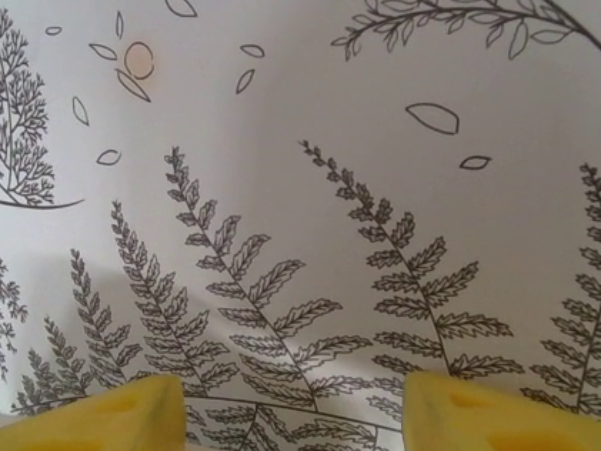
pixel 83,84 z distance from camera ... 115 mm
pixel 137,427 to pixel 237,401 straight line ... 42 mm
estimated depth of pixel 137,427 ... 73 mm
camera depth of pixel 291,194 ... 99 mm
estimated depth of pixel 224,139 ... 102 mm
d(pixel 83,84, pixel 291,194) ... 53 mm
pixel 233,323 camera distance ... 109 mm
